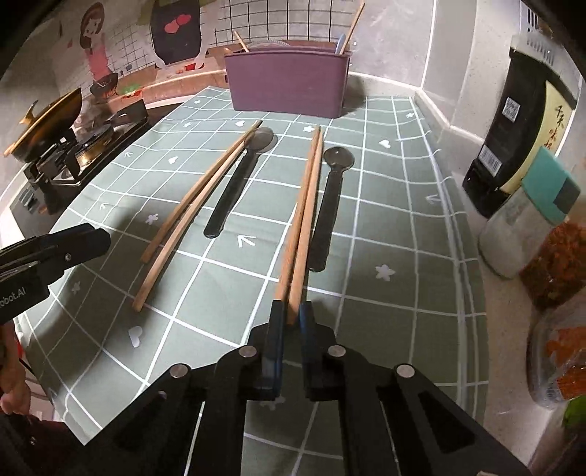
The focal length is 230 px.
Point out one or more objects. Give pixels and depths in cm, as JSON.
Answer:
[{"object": "purple utensil holder", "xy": [288, 86], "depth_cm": 26.5}, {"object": "green grid cloth", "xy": [396, 227], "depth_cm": 16.8}]

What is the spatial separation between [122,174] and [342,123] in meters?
0.315

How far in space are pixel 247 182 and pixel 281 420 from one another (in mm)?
190

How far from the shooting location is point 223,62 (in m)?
0.357

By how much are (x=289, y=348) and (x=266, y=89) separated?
337 millimetres

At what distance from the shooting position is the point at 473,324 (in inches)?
4.30

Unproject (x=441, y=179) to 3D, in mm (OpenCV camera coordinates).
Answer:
(154, -71, 189)

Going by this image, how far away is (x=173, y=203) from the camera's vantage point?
18.8 cm

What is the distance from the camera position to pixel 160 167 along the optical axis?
229 millimetres

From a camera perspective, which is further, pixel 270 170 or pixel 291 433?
pixel 270 170

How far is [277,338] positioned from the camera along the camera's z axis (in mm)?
89

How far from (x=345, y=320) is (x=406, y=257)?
6.7cm

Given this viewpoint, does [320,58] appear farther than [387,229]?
Yes

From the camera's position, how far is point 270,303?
5.31 inches

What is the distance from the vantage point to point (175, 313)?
12.9 centimetres

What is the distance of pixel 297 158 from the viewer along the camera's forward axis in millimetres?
224

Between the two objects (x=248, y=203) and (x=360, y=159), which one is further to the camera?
(x=360, y=159)

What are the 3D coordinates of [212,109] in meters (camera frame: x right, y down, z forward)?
(-0.145, -0.253, 0.336)
